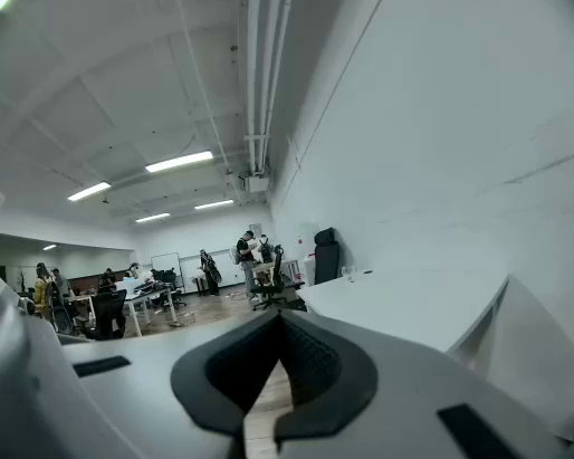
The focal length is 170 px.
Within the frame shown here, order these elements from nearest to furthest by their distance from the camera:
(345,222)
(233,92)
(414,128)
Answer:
(414,128)
(345,222)
(233,92)

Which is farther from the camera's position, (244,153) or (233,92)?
(244,153)

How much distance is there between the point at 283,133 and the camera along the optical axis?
273.9cm

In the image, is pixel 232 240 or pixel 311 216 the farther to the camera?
pixel 232 240

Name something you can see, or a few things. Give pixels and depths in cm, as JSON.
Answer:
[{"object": "cup", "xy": [350, 275], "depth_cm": 98.4}]

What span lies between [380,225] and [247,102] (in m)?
2.081

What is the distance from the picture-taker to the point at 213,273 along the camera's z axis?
16.617ft

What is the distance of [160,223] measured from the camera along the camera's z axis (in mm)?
4924

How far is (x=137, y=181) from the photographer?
3.330 meters

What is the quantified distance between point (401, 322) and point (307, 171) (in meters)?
2.017

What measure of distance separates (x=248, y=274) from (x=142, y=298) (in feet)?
7.085

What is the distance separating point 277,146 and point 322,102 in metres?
2.106

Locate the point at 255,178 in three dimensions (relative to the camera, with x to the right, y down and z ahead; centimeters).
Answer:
(-80.2, -129.8, 411.3)

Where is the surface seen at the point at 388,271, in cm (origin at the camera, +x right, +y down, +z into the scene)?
(62.6, 26.4, 94.2)

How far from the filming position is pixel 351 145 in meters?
1.163

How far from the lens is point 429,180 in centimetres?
64.2

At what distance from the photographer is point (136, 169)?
122.12 inches

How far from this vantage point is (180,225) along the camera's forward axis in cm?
505.0
